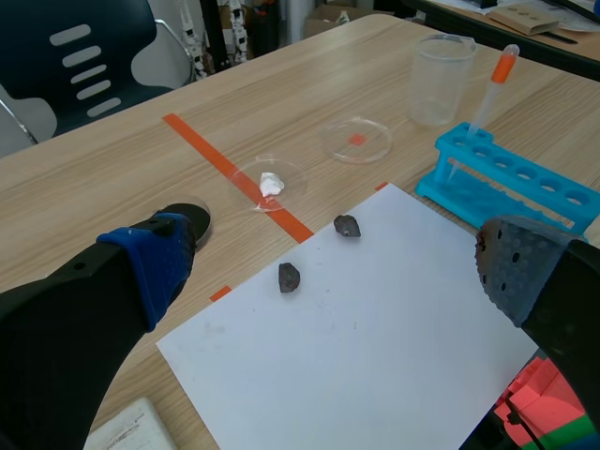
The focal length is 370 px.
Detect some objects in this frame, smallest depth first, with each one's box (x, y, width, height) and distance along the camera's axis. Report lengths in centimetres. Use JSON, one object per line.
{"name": "orange-capped plastic tube", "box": [491, 44, 28, 40], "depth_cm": 29.6}
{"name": "white paper sheet", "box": [158, 186, 377, 264], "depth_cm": 30.7}
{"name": "dark gray rock", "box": [278, 262, 22, 31], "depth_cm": 33.0}
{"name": "dark gray rock", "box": [334, 215, 27, 22], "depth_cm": 36.9}
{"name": "blue test tube rack", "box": [415, 123, 185, 112], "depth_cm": 39.1}
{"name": "crumpled white paper", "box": [260, 172, 25, 26], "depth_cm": 41.9}
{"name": "clear plastic beaker", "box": [409, 34, 67, 92], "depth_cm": 44.0}
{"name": "clear petri dish", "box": [230, 155, 77, 57], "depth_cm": 44.6}
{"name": "clear petri dish", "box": [322, 117, 70, 47], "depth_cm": 49.2}
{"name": "cardboard box", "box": [488, 4, 71, 32], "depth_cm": 69.4}
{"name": "dark blue chair", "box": [0, 0, 195, 136], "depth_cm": 99.0}

